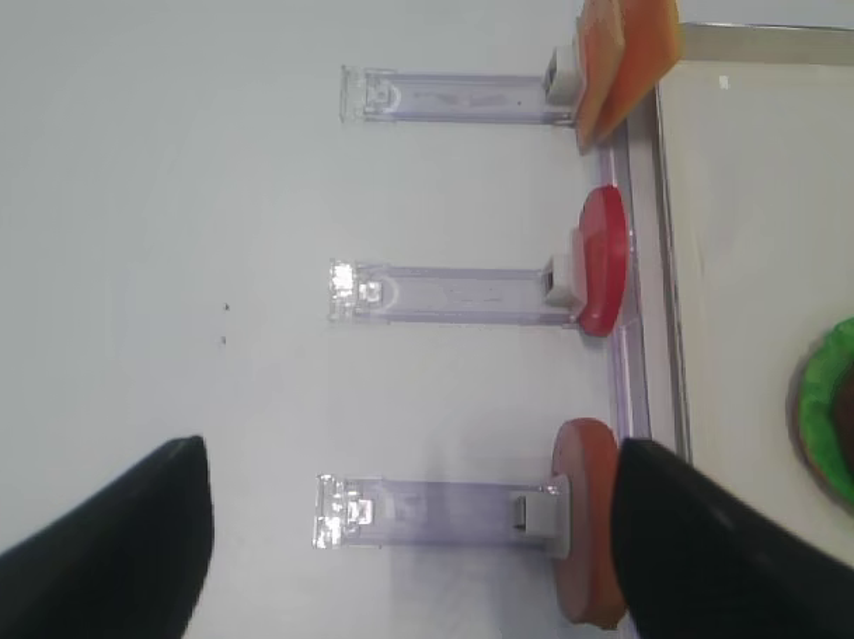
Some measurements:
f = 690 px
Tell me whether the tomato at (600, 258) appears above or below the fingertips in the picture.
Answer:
above
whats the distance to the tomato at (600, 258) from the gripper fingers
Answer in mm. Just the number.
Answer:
255
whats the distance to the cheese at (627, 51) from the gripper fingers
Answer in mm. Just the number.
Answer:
339
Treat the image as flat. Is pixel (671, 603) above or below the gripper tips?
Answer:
below
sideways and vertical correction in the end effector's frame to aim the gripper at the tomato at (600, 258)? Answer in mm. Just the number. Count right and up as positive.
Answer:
(100, -35)
